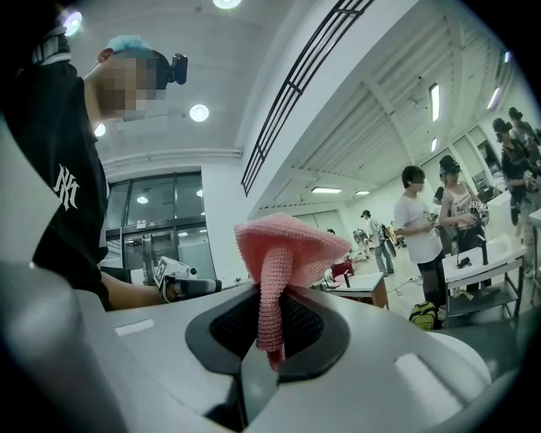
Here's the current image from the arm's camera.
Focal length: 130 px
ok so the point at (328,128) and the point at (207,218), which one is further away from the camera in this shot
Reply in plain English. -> The point at (207,218), by depth.
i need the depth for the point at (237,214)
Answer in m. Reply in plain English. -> Roughly 3.7 metres from the viewpoint.
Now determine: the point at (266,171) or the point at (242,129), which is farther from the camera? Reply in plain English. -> The farther one is the point at (242,129).
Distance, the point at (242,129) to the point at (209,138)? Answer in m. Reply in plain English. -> Best guess: 1.2 metres.
